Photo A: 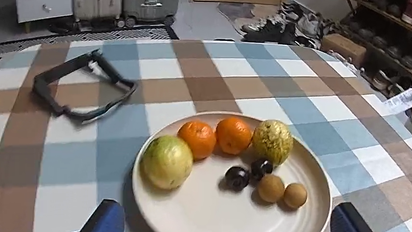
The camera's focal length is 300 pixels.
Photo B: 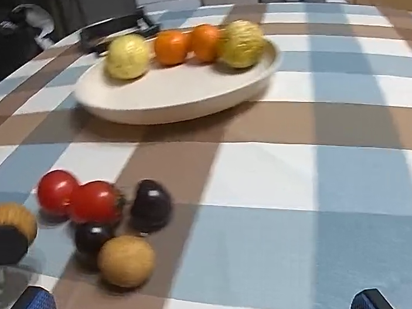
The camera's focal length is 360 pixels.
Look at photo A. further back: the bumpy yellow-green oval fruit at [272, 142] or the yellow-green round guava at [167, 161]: The bumpy yellow-green oval fruit
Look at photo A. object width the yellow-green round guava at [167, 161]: 0.05 meters
